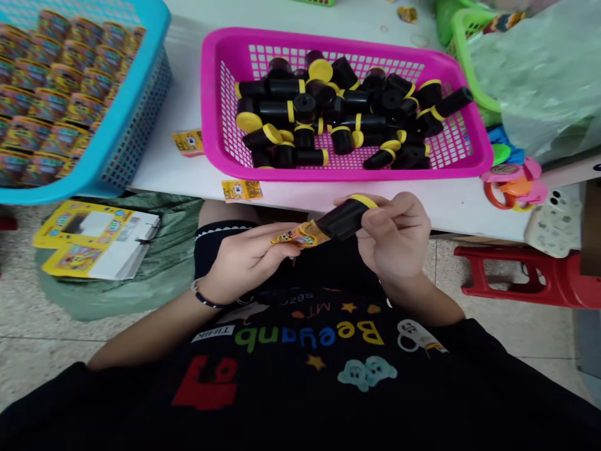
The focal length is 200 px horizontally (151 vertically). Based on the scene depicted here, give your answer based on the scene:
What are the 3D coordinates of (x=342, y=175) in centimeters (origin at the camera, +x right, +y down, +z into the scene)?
(4.6, -7.1, 21.1)

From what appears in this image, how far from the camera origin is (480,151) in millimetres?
238

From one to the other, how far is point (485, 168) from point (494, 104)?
0.143 m

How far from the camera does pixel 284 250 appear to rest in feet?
0.569

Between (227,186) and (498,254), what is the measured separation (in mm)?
1283

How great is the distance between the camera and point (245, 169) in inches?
8.21

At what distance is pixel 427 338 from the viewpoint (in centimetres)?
18.4

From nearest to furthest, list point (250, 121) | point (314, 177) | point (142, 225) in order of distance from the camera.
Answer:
point (314, 177)
point (250, 121)
point (142, 225)

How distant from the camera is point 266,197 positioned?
29.7cm

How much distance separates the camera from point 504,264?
3.736ft

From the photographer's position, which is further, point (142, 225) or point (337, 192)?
point (142, 225)

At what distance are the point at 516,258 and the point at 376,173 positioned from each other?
1.184m

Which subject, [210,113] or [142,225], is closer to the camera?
[210,113]

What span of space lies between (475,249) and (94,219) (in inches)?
64.91

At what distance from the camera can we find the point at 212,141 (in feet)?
0.692

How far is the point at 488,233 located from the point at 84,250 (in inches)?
40.92

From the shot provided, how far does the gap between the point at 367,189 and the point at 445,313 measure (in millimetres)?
248

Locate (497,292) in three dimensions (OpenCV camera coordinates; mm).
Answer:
(979, 439, 874)

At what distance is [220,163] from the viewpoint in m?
0.207

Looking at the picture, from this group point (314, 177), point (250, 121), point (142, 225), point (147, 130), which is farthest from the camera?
point (142, 225)

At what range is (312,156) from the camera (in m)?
0.284

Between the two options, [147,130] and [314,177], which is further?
[147,130]

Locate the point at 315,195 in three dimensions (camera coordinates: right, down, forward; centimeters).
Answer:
(2.4, -6.0, 30.0)
